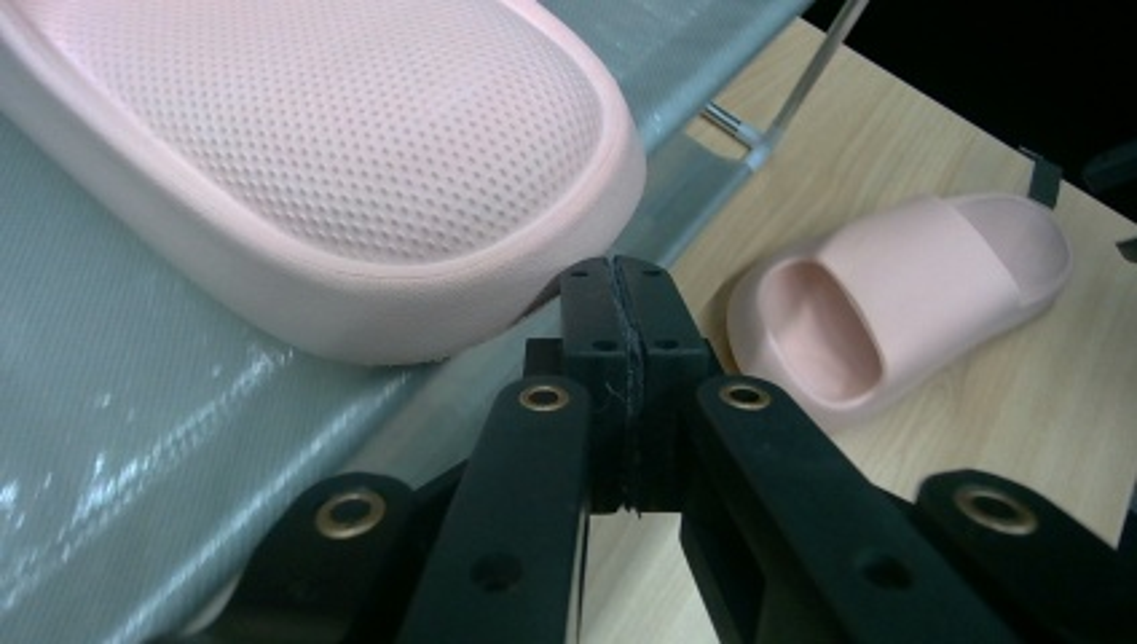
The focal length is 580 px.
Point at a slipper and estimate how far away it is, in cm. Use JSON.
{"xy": [883, 299], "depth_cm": 29.4}
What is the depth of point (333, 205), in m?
0.10
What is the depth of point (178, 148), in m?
0.10
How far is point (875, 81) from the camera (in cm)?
46.2
